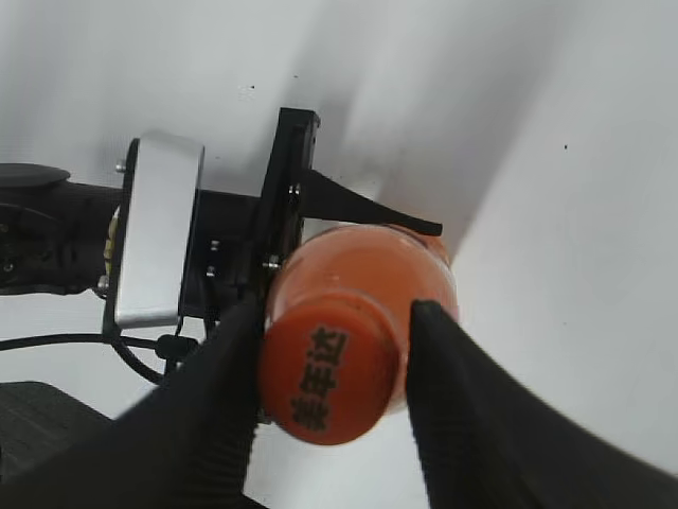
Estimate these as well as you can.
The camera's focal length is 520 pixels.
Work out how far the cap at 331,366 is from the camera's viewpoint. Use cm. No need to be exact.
11 cm

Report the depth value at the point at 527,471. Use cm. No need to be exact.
6 cm

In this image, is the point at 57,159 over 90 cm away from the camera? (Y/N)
N

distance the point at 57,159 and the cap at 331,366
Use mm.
345 mm

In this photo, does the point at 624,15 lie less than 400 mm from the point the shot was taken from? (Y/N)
Y

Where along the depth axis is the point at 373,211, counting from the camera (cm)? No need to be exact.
25 cm

